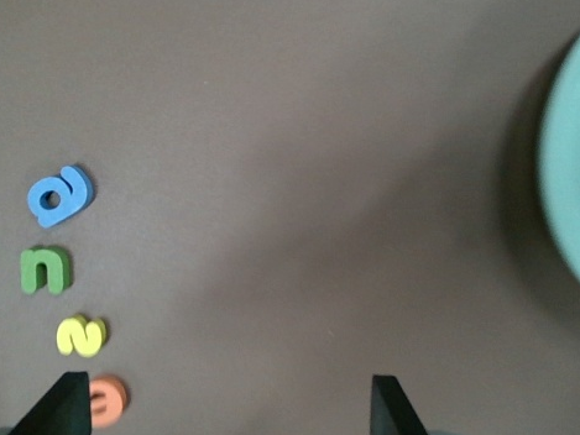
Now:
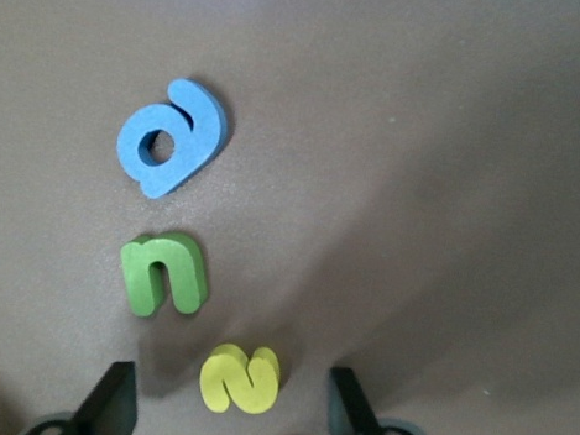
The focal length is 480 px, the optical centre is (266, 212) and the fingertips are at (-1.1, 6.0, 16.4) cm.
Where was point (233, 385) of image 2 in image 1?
[76, 338]
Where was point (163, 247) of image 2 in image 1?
[46, 255]
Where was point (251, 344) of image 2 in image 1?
[91, 315]
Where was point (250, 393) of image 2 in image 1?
[85, 344]
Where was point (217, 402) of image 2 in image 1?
[65, 347]
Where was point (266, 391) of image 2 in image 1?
[94, 344]
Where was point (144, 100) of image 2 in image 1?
[46, 173]
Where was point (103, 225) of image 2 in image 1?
[12, 238]
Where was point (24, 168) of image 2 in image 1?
out of view
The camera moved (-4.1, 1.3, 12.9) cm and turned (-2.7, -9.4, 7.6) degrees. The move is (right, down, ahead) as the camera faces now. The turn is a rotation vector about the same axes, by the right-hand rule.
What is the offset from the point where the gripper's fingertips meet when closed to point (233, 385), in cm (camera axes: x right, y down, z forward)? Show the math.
In image 1: (76, 338)
Lens distortion: small
Corrected for the turn = (76, 338) rotated by (2.7, 9.4, -7.6) degrees = (179, 326)
Disparity in y = 326 - 385 = -59 px
Pixels from centre = 326 - 212 = 114 px
Depth = (focal length · move down - pixels from centre · move ahead) / disparity = (480 · 1.3 - 114 · 12.9) / (-59) = (624 - 1470.6) / (-59) = -846.6 / (-59) = 14.3 cm
Right of the camera = (x - centre x) · depth / focal length = (233 - 266) · 14.3 / 480 = -1.0 cm
Down from the camera = (y - centre y) · depth / focal length = (385 - 212) · 14.3 / 480 = 5.2 cm
From the fingertips = (right, down, depth) - fingertips = (-1.0, 5.2, 14.3) - (-1.1, 6.0, 16.4) = (0.1, -0.8, -2.1) cm
Would the fingertips close on that exact spot? maybe
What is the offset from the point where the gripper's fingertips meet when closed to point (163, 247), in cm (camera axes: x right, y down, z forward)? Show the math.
In image 1: (46, 255)
Lens distortion: small, but the parallax is too slight for a reliable depth
Depth ≈ 14.4 cm
Right of the camera = (x - centre x) · depth / focal length = (163 - 266) · 14.4 / 480 = -3.1 cm
Down from the camera = (y - centre y) · depth / focal length = (247 - 212) · 14.4 / 480 = 1.1 cm
From the fingertips = (right, down, depth) - fingertips = (-3.1, 1.1, 14.4) - (-1.1, 6.0, 16.4) = (-2.0, -4.9, -2.0) cm
Would the fingertips close on that exact spot? no
